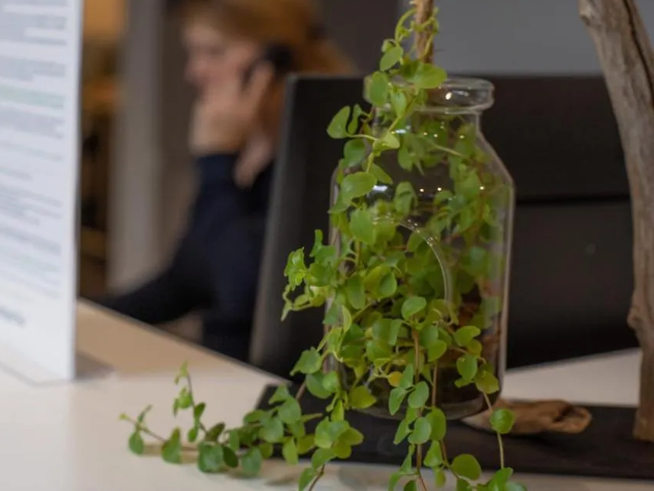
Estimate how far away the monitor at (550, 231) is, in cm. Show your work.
Opposite edges: (265, 229), (630, 229)
Physical span: about 24.2 cm
Span in pixels = 630 - 265 = 365 px
Focal length: about 2760 px
Distance from the camera = focal length * physical span / span in pixels = 2760 * 24.2 / 365 = 183.0 cm
